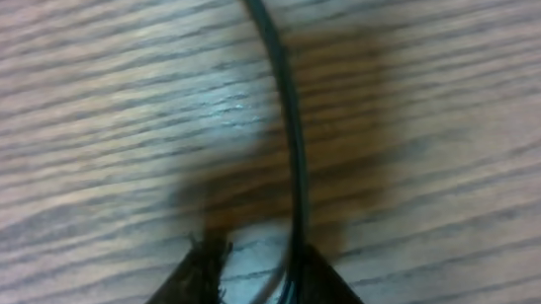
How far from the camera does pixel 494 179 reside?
0.297ft

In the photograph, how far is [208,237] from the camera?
0.100m

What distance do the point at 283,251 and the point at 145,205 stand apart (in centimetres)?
4.5

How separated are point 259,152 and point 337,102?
0.026 meters

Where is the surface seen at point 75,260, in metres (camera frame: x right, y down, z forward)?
(-0.065, 0.036, 0.105)

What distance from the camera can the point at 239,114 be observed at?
3.52 inches

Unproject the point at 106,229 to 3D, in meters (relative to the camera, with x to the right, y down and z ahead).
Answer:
(-0.052, 0.025, 0.102)

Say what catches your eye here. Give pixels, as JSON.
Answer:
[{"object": "cables", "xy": [293, 134]}]

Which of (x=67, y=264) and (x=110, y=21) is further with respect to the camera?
(x=67, y=264)

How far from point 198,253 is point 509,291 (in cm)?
9.6

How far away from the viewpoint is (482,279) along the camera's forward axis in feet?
0.325

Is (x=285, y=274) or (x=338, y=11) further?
(x=285, y=274)

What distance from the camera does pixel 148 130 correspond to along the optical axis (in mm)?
92

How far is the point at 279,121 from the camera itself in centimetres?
8.9

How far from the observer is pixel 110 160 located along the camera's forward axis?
9.5 cm

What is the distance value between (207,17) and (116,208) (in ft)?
0.210

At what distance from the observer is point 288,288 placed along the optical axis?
10.3 centimetres
